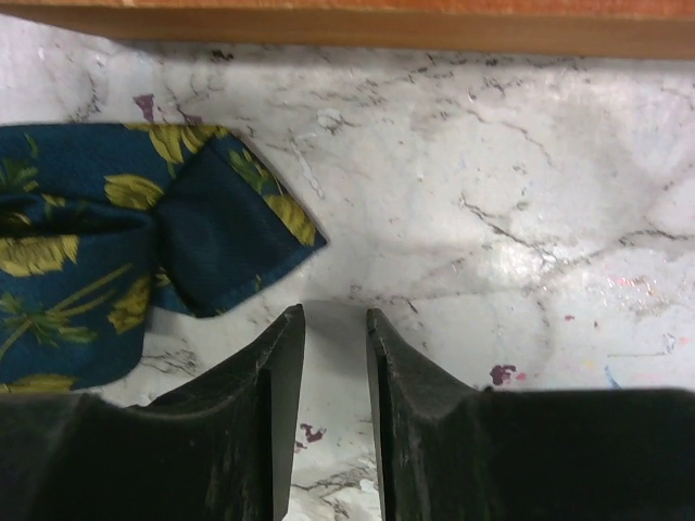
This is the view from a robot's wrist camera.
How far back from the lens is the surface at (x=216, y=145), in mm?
I'd estimate 131 mm.
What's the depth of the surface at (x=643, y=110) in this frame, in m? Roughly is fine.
Its depth is about 0.12 m.
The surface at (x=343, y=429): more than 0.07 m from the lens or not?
Yes.
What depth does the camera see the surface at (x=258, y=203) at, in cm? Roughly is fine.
Roughly 14 cm from the viewpoint.
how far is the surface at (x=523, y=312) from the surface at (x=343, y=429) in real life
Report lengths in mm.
Around 84 mm.
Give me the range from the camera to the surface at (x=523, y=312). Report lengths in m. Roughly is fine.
Close to 0.14 m.
